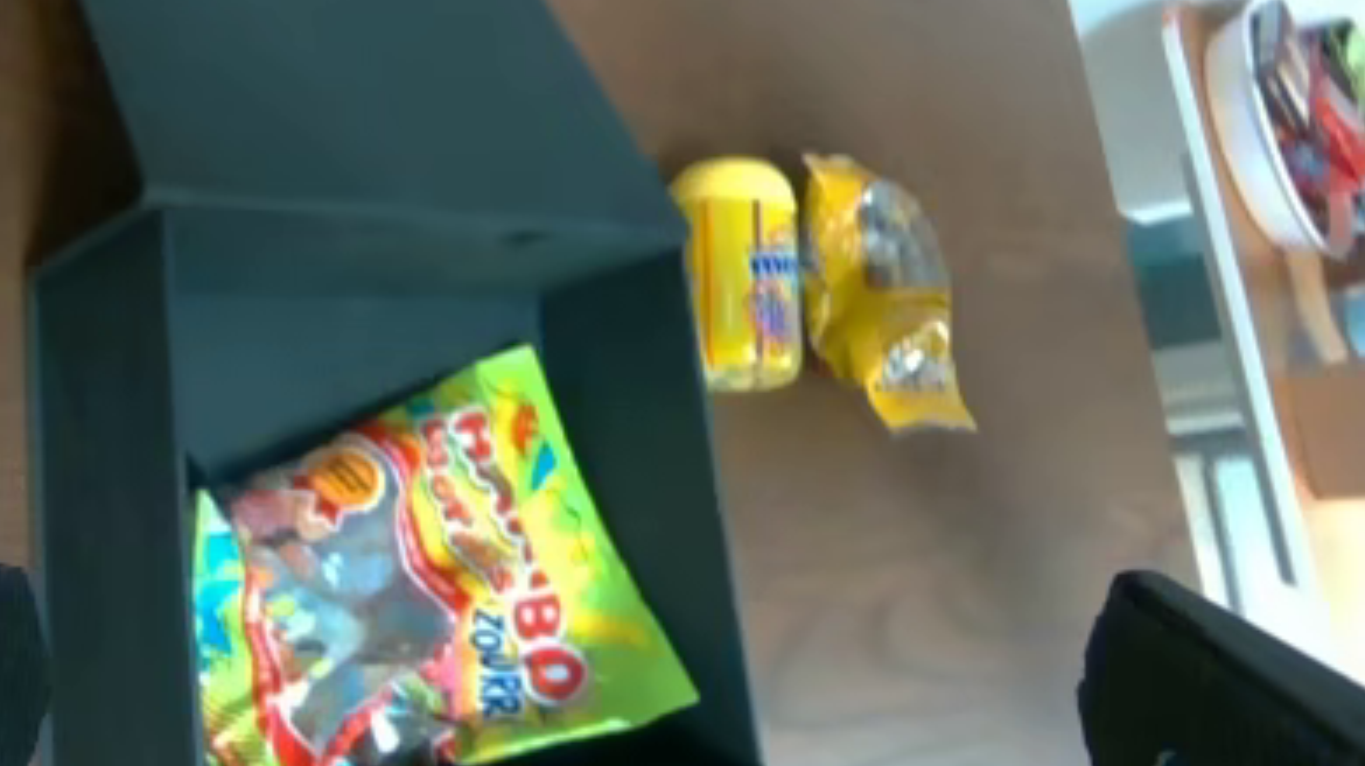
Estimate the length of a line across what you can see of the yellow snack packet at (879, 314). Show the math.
Actual size ≈ 13.6 cm
Edges: (852, 162), (900, 431)
Size in pixels = √((900 - 852)² + (431 - 162)²) = 273 px
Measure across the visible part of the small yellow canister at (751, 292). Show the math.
Actual size ≈ 9.8 cm
Edges: (726, 160), (770, 387)
Size in pixels = √((770 - 726)² + (387 - 160)²) = 231 px
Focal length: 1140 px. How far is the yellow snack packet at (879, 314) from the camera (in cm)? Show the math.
Depth = focal length × actual size / size in pixels = 1140 × 13.6 / 273 = 56.8 cm
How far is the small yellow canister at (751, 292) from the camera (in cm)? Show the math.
Depth = focal length × actual size / size in pixels = 1140 × 9.8 / 231 = 48.4 cm
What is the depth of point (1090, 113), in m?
0.969
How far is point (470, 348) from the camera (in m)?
0.421
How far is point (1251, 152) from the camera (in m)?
1.156
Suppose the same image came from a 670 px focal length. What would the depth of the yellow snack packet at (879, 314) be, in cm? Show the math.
Depth = focal length × actual size / size in pixels = 670 × 13.6 / 273 = 33.4 cm
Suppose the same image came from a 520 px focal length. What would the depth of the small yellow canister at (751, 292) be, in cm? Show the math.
Depth = focal length × actual size / size in pixels = 520 × 9.8 / 231 = 22.1 cm
